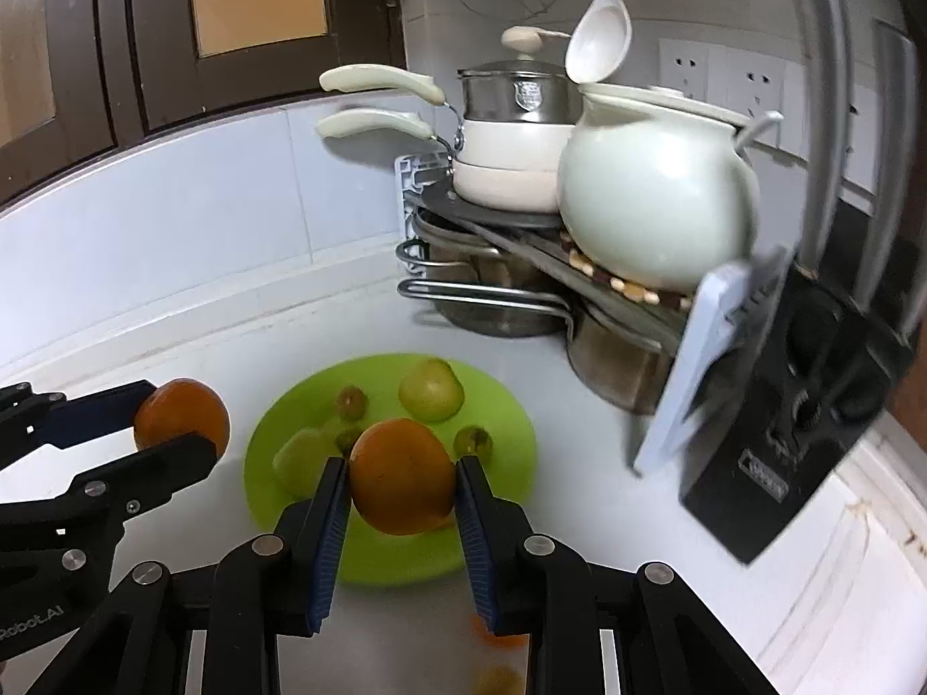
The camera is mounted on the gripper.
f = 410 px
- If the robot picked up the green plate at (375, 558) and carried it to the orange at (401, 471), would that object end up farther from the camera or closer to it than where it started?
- closer
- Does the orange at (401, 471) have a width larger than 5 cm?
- nope
